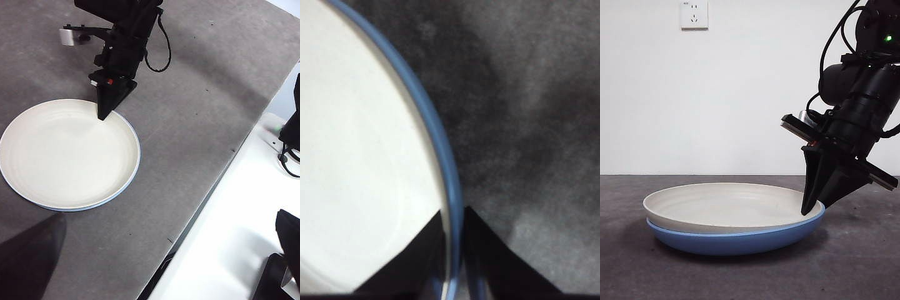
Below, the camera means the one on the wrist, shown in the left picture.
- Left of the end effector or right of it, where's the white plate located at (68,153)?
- Left.
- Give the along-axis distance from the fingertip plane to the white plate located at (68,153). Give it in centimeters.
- 33.1 centimeters.
